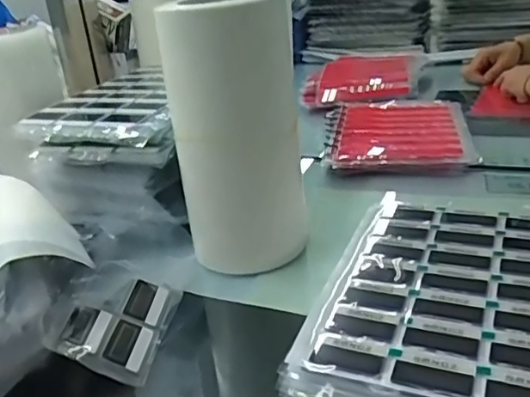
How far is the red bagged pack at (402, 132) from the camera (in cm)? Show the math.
Endpoints: (324, 143), (471, 137)
Physical size ≈ 23.3 cm
Size in the image = sqrt((471 - 324)^2 + (143 - 137)^2) = 147 px
Focal length ≈ 570 px
Depth = focal length * physical size / size in the image = 570 * 23.3 / 147 = 90.3 cm
